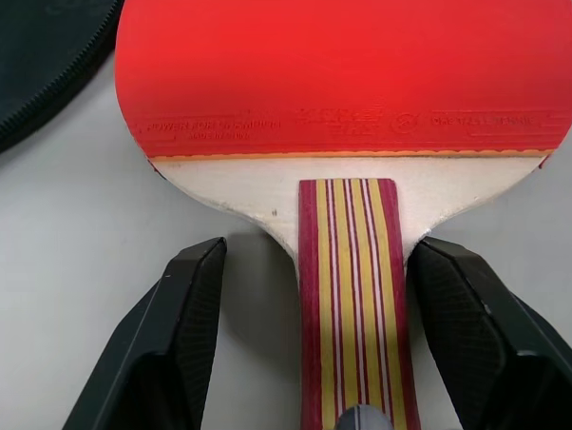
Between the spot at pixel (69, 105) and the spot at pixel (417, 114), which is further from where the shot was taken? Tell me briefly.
Farther: the spot at pixel (69, 105)
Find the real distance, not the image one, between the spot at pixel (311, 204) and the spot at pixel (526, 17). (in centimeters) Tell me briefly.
Approximately 8.2 cm.
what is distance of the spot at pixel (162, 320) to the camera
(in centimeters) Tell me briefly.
Approximately 6.4 cm.
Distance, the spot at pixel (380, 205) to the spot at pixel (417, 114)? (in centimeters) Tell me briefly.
I'd say 2.9 cm.
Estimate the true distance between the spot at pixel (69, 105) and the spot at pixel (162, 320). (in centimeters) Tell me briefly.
Roughly 10.0 cm.
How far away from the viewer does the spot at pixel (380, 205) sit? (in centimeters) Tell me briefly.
I'd estimate 9.1 cm.
